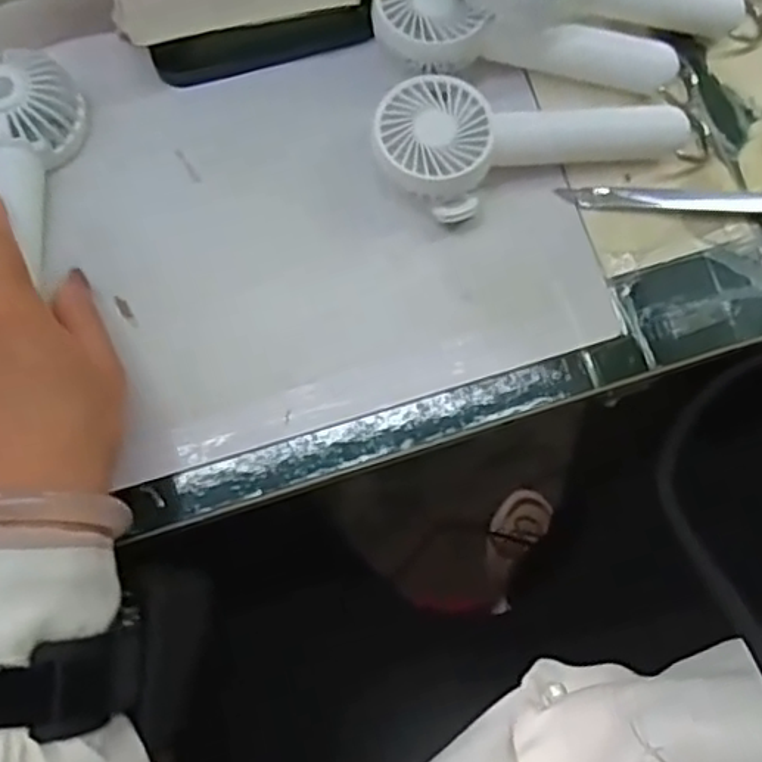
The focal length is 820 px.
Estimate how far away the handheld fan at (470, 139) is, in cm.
40.1
